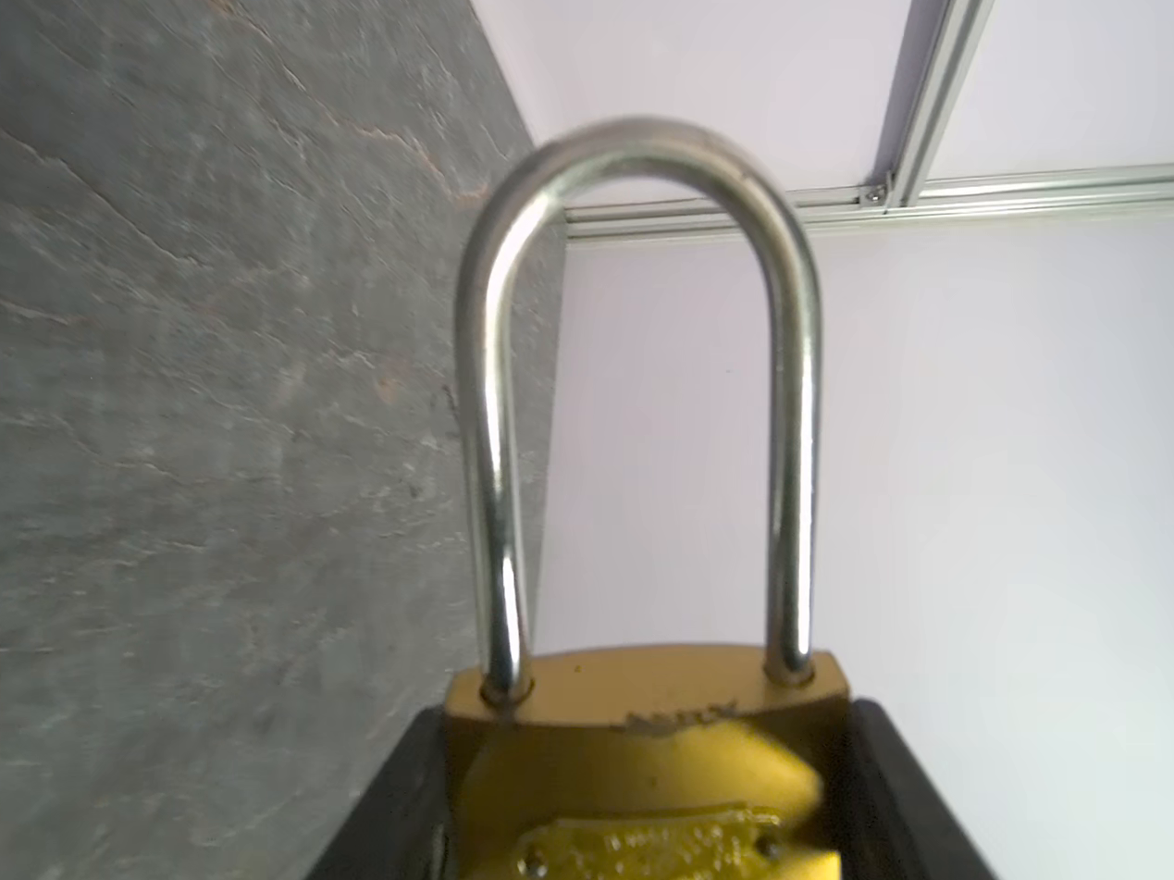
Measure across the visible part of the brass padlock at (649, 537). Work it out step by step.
Real size ≈ 4.5 cm
Edge pixels: (472, 537), (811, 537)
Size in pixels = 811 − 472 = 339 px
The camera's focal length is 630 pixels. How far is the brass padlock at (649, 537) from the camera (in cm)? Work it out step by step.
Depth = focal length × real size / size in pixels = 630 × 4.5 / 339 = 8.4 cm
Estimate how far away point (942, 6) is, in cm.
50.3
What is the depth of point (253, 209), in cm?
26.2
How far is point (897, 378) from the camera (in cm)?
68.6
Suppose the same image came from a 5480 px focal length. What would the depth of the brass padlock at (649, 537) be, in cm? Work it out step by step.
Depth = focal length × real size / size in pixels = 5480 × 4.5 / 339 = 72.7 cm
